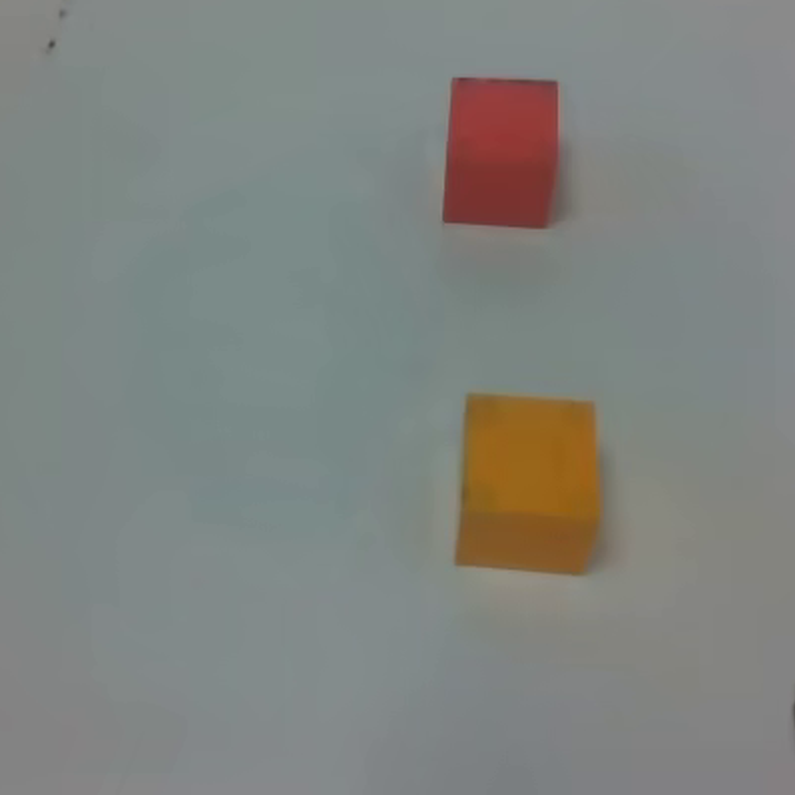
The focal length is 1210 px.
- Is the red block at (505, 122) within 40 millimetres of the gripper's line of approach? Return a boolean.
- False
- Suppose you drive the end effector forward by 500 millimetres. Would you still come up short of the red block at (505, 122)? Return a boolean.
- False
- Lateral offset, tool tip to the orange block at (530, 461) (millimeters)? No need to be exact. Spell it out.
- Right: sixty-seven millimetres
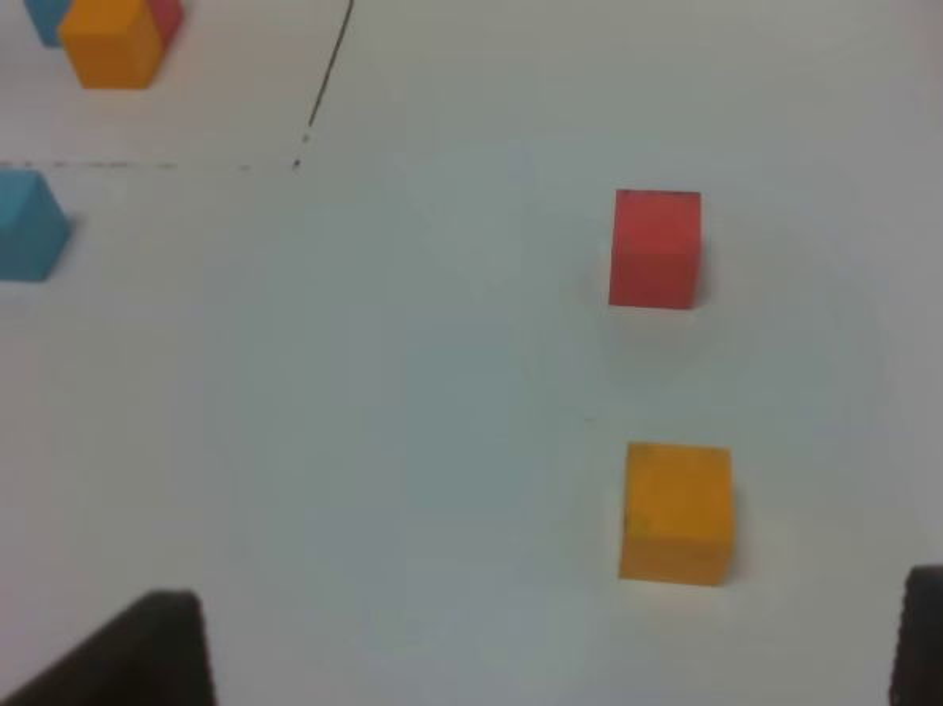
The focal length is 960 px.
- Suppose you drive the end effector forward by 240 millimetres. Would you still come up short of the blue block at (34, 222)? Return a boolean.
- True
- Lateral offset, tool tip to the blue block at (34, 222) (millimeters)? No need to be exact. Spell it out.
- Left: two hundred twenty-four millimetres
